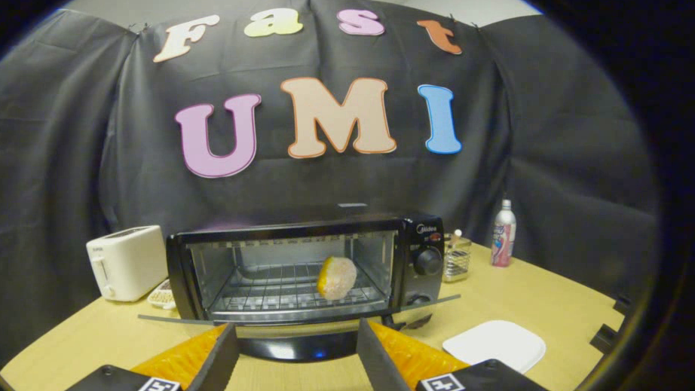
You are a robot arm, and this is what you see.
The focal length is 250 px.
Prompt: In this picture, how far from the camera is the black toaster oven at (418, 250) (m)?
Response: Roughly 0.28 meters

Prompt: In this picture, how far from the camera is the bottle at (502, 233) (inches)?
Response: Roughly 22 inches

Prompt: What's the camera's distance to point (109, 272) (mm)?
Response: Roughly 315 millimeters

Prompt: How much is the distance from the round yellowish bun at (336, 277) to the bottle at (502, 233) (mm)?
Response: Roughly 513 millimeters

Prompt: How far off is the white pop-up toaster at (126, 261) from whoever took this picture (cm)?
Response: Roughly 34 centimeters

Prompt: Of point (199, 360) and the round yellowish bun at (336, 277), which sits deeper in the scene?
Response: The round yellowish bun at (336, 277)

